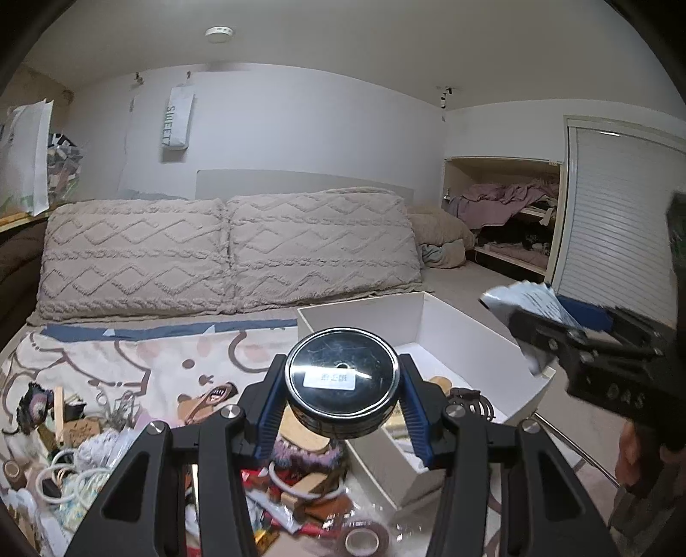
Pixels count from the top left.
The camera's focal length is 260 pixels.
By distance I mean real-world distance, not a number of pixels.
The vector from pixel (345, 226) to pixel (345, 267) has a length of 15 cm.
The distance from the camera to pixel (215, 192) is 102 cm.
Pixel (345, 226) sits 85 cm from the camera.
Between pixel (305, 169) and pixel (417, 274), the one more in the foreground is pixel (417, 274).
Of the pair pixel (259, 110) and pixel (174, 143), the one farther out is pixel (259, 110).
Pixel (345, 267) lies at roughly 81 cm from the camera.
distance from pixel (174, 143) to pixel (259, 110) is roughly 41 cm
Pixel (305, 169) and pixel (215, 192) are 44 cm apart.
